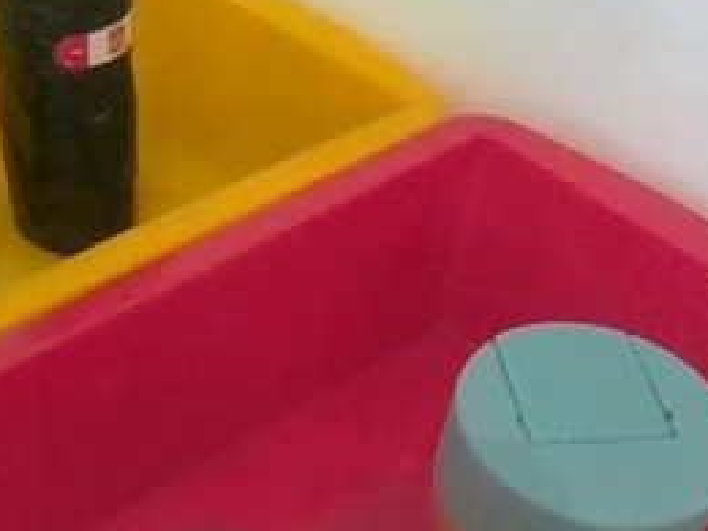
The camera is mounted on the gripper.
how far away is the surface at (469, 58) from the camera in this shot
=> Approximately 316 millimeters.
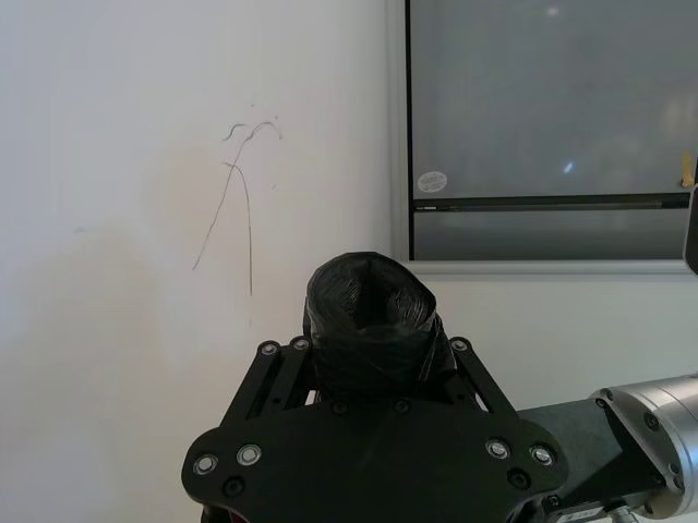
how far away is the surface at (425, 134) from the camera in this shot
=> Approximately 1078 millimeters.
